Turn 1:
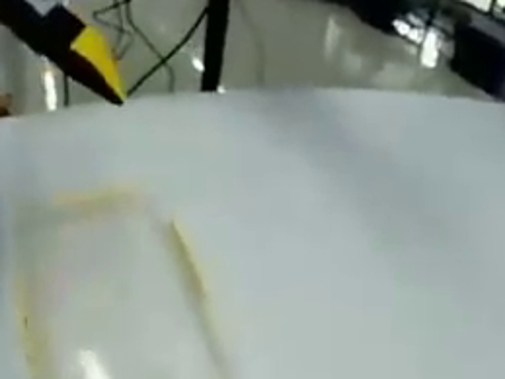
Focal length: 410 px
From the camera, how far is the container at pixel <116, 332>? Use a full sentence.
The depth of the container at pixel <116, 332> is 8.6 inches.

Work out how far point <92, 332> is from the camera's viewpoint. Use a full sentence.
In this image, the depth of point <92, 332> is roughly 8.4 inches.

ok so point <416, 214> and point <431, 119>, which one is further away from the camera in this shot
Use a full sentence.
Of point <416, 214> and point <431, 119>, the more remote from the camera is point <431, 119>.

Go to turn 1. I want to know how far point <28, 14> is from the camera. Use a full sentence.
The distance between the lens and point <28, 14> is 7.4 inches.

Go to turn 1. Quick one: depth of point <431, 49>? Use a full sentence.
From where the picture was taken, point <431, 49> is about 158.0 inches away.

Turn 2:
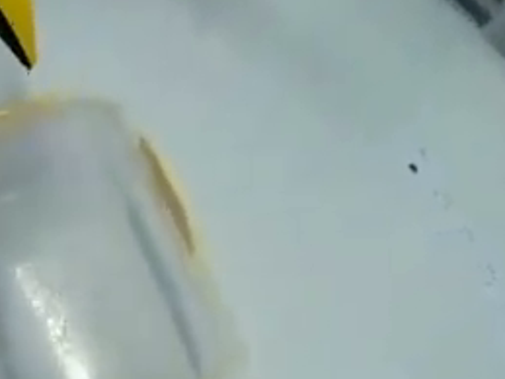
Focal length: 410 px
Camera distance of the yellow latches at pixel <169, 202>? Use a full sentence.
Relative to the camera, the yellow latches at pixel <169, 202> sit at a depth of 10.7 inches.

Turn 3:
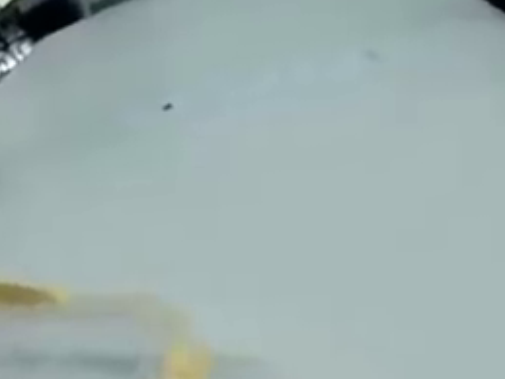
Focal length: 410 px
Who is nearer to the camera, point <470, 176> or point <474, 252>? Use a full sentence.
In the comparison between point <470, 176> and point <474, 252>, the closer to the camera is point <474, 252>.

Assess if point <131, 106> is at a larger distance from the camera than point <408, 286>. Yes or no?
yes

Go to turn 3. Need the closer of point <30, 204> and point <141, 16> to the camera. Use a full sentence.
In the depth comparison of point <30, 204> and point <141, 16>, the closer one is point <30, 204>.

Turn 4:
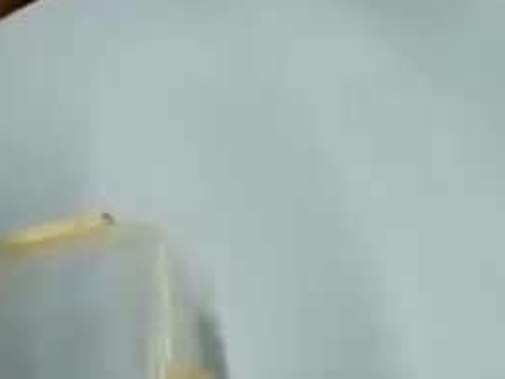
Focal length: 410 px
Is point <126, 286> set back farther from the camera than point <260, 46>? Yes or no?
no

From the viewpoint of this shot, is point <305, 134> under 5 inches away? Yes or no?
no

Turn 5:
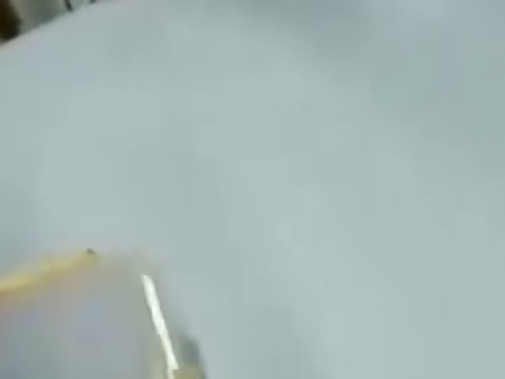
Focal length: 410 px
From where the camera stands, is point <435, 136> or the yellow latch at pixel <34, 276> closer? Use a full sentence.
Between the yellow latch at pixel <34, 276> and point <435, 136>, the nearer to the camera turns out to be the yellow latch at pixel <34, 276>.

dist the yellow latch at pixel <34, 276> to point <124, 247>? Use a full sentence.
Measured point to point, the yellow latch at pixel <34, 276> and point <124, 247> are 2.4 inches apart.

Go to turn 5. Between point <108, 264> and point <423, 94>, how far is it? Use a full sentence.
Point <423, 94> and point <108, 264> are 10.6 inches apart.

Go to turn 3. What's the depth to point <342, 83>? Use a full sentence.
The camera's distance to point <342, 83> comes out to 14.1 inches.

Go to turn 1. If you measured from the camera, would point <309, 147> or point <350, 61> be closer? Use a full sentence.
Of point <309, 147> and point <350, 61>, the camera is closer to point <309, 147>.

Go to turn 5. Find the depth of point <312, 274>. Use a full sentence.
The camera sees point <312, 274> at a depth of 8.7 inches.

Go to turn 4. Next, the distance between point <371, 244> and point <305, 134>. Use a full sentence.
The direct distance between point <371, 244> and point <305, 134> works out to 3.1 inches.

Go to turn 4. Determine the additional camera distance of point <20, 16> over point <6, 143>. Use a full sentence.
The front-to-back separation from point <6, 143> back to point <20, 16> is 5.4 inches.

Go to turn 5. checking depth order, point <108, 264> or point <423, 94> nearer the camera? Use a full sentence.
Of point <108, 264> and point <423, 94>, nearest the camera position is point <108, 264>.

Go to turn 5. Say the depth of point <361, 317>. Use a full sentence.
Measured from the camera, point <361, 317> is 8.1 inches away.

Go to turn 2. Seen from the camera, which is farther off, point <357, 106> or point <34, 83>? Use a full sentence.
Depth comparison of point <357, 106> and point <34, 83>: the farther is point <357, 106>.

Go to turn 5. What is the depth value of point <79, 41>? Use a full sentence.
The image puts point <79, 41> at a depth of 15.8 inches.

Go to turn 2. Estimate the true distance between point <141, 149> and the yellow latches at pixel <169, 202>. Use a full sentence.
Between point <141, 149> and the yellow latches at pixel <169, 202>, the distance is 1.9 inches.

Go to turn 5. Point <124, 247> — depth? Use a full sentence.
The image puts point <124, 247> at a depth of 9.4 inches.

